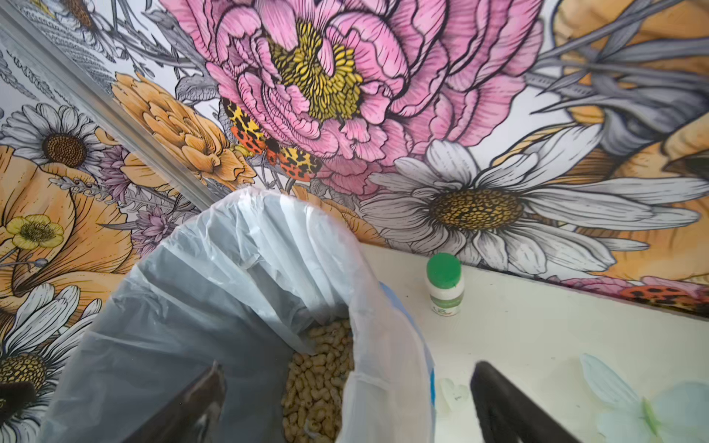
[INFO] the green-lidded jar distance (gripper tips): 9.3 inches
